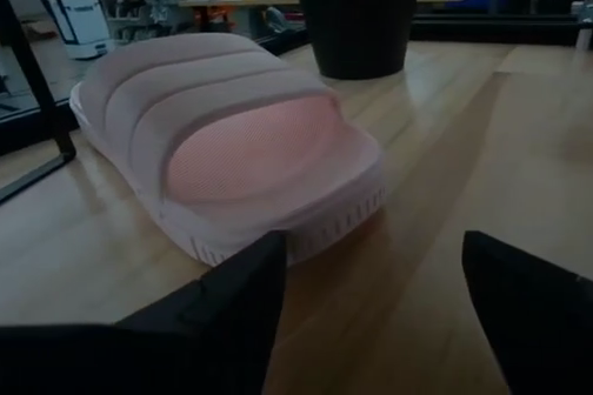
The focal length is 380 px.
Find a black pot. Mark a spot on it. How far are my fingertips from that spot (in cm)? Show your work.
Where the fingertips would meet: pixel (376, 253), depth ≈ 11.0 cm
Black pot: pixel (358, 2), depth ≈ 32.0 cm
Forward = object depth - fingertip depth = 32.0 - 11.0 = 21.0 cm
Right of the fingertips ≈ 0.4 cm
Down from the fingertips ≈ -17.4 cm
Distance = sqrt(forward^2 + right^2 + down^2) = sqrt(21.0^2 + 0.4^2 + (-17.4)^2) = 27.3 cm
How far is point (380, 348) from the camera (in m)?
0.114
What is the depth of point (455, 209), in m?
0.173
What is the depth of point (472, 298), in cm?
9.9
